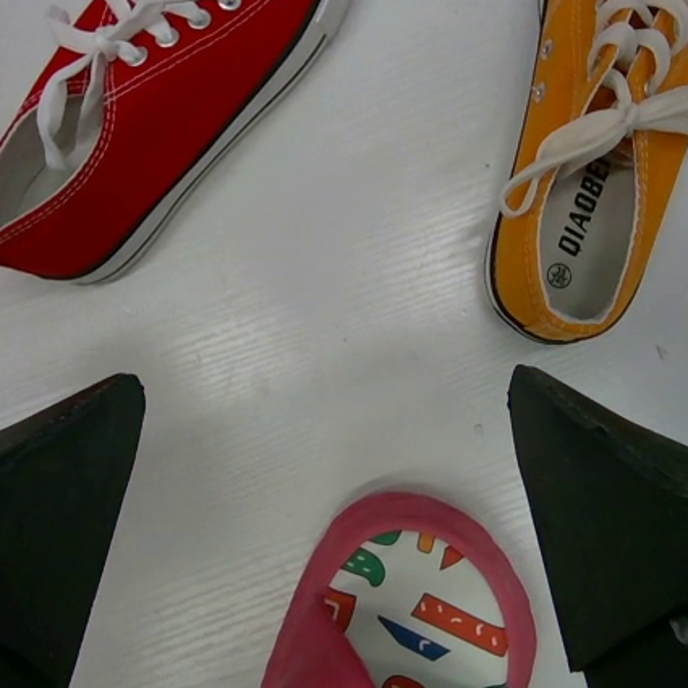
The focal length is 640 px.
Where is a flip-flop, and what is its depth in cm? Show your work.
Location: (410, 599)
Edge pixels: (297, 590), (523, 590)
Apparent span = 523 - 297 = 226 px
Actual span ≈ 9.8 cm
Depth = focal length · actual span / apparent span = 640 · 9.8 / 226 = 27.8 cm
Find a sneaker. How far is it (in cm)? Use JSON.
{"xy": [219, 7], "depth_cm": 26.7}
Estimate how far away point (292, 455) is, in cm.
30.7
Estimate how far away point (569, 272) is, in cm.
27.9
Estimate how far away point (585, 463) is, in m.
0.10
